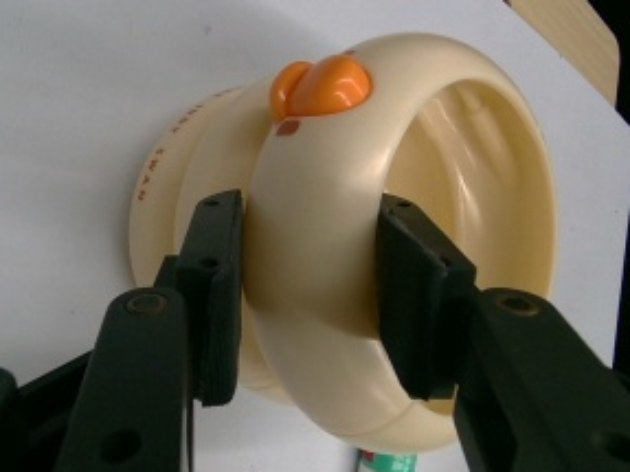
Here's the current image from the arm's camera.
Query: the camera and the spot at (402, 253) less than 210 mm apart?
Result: yep
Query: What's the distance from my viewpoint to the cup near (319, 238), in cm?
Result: Roughly 8.7 cm.
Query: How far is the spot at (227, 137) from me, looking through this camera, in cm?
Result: Somewhere near 11.6 cm.
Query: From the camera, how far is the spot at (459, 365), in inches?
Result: Maybe 3.2 in.
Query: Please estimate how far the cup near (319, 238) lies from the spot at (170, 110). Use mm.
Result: Looks like 101 mm.
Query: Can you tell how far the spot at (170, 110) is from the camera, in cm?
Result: Approximately 16.2 cm.
